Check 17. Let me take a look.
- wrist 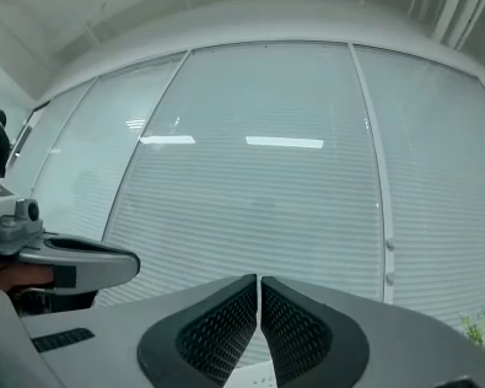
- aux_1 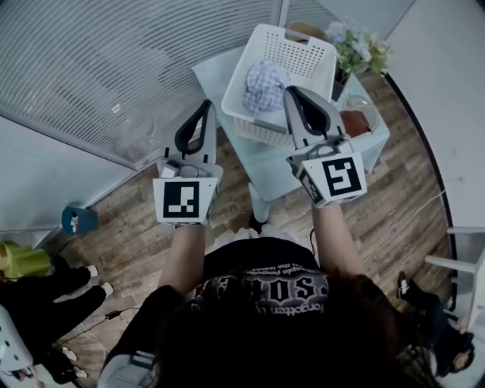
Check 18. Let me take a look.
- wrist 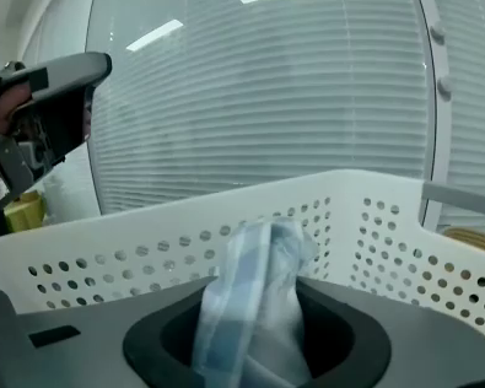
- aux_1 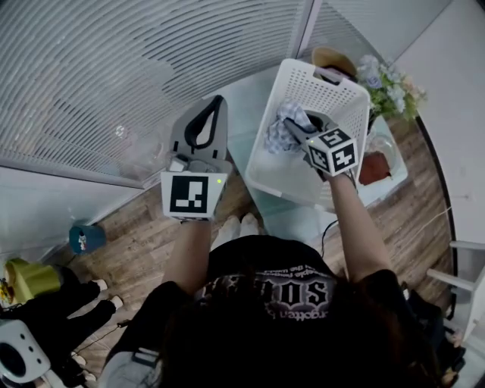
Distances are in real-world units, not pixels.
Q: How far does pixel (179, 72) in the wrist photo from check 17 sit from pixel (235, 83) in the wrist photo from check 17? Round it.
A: about 43 centimeters
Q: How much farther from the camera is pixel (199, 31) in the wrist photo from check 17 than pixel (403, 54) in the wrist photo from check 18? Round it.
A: 98 centimeters
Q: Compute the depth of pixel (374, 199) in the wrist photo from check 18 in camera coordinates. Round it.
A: about 17 centimeters
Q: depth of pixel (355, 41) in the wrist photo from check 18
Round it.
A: about 24 centimeters
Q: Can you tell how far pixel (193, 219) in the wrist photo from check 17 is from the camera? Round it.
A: about 65 centimeters
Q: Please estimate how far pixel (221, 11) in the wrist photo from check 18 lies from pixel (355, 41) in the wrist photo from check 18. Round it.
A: about 30 centimeters
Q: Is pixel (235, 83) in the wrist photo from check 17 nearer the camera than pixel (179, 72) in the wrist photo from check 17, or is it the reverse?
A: pixel (235, 83) in the wrist photo from check 17
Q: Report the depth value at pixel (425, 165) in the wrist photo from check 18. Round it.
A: about 25 centimeters
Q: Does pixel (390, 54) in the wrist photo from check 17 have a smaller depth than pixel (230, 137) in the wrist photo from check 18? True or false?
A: false
